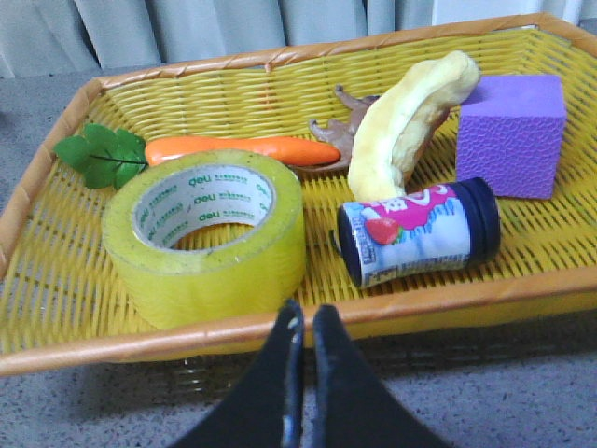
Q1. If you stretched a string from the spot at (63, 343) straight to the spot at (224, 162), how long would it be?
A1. 14.5 centimeters

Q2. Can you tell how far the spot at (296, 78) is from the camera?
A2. 39.7 centimeters

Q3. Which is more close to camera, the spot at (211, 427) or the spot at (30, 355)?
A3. The spot at (211, 427)

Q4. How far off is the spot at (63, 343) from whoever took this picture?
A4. 18.0 centimeters

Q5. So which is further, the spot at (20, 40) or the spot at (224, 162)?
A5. The spot at (20, 40)

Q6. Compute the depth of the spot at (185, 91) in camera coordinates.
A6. 39.6 centimeters

